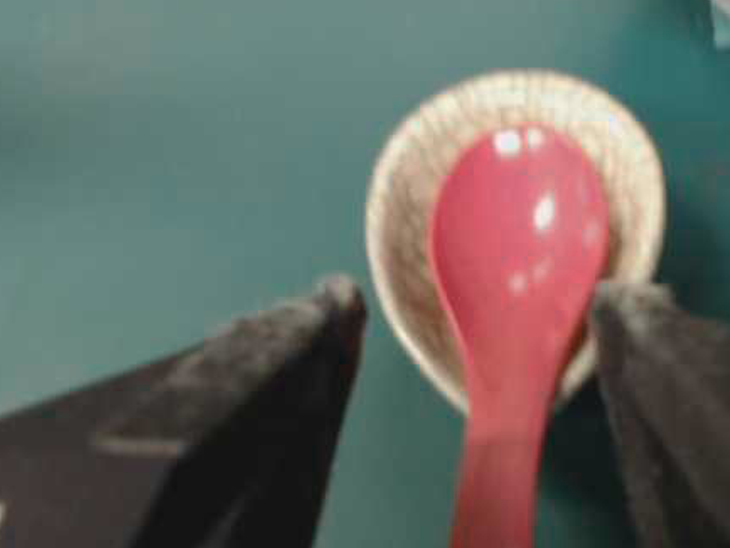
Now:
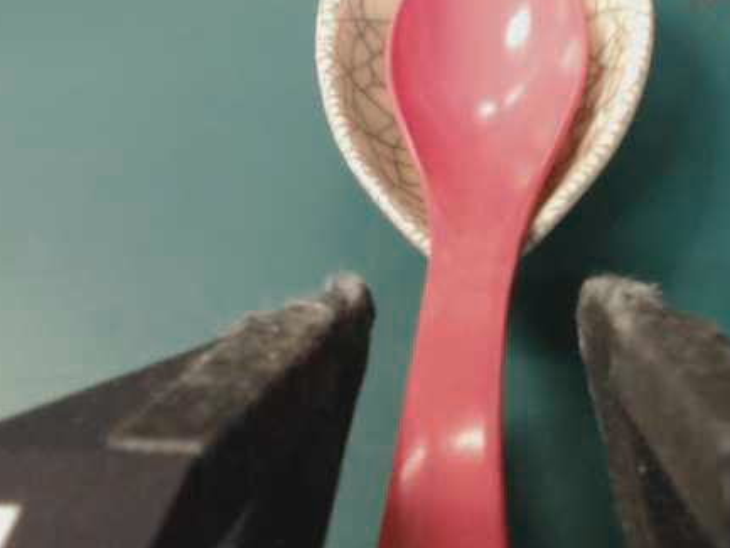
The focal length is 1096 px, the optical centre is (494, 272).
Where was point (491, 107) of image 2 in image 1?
[522, 280]
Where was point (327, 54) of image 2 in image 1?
[376, 235]
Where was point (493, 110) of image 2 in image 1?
[524, 282]
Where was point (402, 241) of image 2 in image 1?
[442, 403]
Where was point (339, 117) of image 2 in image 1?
[388, 289]
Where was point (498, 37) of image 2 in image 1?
[527, 218]
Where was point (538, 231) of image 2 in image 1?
[565, 390]
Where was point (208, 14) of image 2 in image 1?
[271, 201]
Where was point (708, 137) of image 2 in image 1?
[721, 299]
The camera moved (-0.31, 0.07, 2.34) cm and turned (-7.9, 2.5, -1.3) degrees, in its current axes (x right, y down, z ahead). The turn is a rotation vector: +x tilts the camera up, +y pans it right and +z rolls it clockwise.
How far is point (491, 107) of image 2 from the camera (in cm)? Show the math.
In image 1: (522, 280)
Lens distortion: small
With the camera's turn undone = (522, 280) rotated by (7.9, -2.5, 1.3) degrees = (476, 128)
Disparity in y = 128 - 107 = 21 px
Pixels from centre = 128 - 272 = -144 px
Depth = (focal length × move down - pixels from centre × move ahead) / disparity = (1096 × 0.07 - (-144) × 2.34) / 21 = (76.72 - (-336.96)) / 21 = 413.68 / 21 = 19.7 cm
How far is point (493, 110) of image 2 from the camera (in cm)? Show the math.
In image 1: (524, 282)
Lens distortion: small
With the camera's turn undone = (524, 282) rotated by (7.9, -2.5, 1.3) degrees = (478, 130)
Disparity in y = 130 - 110 = 20 px
Pixels from centre = 130 - 272 = -142 px
Depth = (focal length × move down - pixels from centre × move ahead) / disparity = (1096 × 0.07 - (-142) × 2.34) / 20 = (76.72 - (-332.28)) / 20 = 409 / 20 = 20.4 cm
